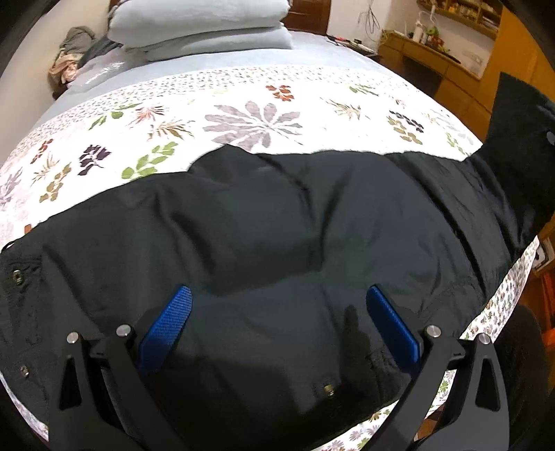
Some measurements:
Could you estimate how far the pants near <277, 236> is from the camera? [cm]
Its depth is about 13.6 cm.
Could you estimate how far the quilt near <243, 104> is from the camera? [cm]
Its depth is about 34.6 cm.
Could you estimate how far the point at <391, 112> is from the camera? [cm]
Its depth is about 37.3 cm.
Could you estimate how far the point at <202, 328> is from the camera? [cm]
Its depth is about 10.3 cm.
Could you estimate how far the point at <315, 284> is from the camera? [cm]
Its depth is about 13.0 cm.
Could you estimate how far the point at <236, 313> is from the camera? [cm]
Its depth is about 11.2 cm.
